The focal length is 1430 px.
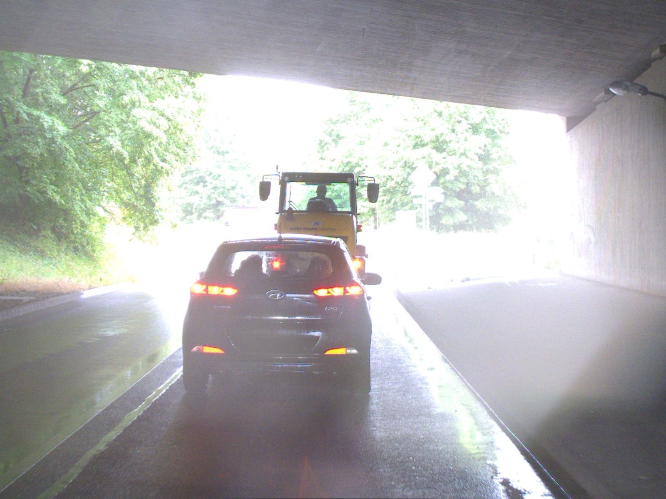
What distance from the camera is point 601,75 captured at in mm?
31264

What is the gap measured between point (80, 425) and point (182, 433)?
2.83 ft

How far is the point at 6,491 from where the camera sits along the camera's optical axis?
8.35 metres

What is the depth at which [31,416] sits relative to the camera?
457 inches

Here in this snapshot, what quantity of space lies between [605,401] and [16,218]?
1219 inches

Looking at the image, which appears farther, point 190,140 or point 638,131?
point 190,140

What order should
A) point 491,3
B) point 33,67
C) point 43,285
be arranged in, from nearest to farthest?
point 491,3 < point 43,285 < point 33,67

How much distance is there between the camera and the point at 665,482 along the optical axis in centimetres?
803

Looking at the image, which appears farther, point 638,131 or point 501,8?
point 638,131

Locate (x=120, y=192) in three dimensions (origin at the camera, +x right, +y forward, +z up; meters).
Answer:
(-6.86, 46.01, 1.83)

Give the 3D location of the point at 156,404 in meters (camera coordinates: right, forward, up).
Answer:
(-1.51, 12.21, -1.32)

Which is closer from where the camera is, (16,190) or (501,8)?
(501,8)

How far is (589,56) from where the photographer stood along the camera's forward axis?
95.2 ft

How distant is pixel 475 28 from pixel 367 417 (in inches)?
613

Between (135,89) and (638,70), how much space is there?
13.4m

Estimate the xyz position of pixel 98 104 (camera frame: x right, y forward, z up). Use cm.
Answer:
(-729, 4430, 448)

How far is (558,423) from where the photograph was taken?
412 inches

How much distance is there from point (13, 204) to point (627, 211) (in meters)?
19.4

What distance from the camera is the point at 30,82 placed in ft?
113

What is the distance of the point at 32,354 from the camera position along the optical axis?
17.0 metres

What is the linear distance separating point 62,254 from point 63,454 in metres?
29.9

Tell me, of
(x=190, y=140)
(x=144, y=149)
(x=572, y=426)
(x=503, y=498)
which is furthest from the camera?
(x=190, y=140)

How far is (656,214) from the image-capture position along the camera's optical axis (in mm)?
28729
